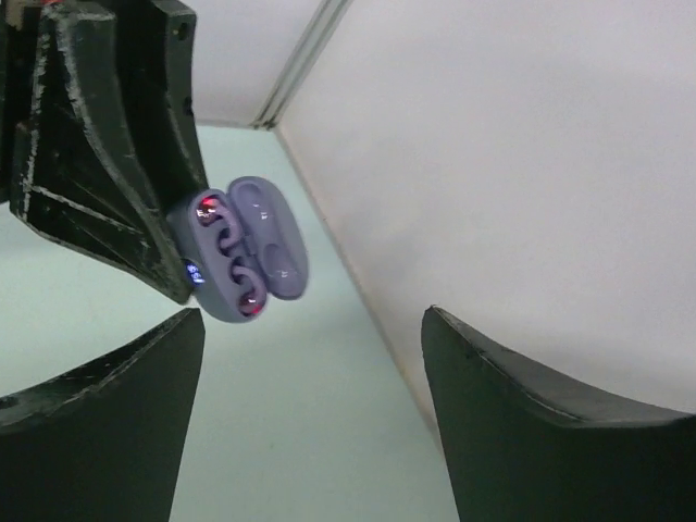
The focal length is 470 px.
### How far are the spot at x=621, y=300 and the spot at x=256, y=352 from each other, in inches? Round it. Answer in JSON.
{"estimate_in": 17}

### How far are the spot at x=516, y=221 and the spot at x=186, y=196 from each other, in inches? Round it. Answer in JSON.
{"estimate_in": 19}

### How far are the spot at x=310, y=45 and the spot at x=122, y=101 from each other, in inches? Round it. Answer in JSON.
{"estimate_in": 28}

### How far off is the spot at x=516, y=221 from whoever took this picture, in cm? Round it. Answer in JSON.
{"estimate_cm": 60}

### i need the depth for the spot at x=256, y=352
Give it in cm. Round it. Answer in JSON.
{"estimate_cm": 60}

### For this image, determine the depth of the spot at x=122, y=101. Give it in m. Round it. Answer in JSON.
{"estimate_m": 0.17}

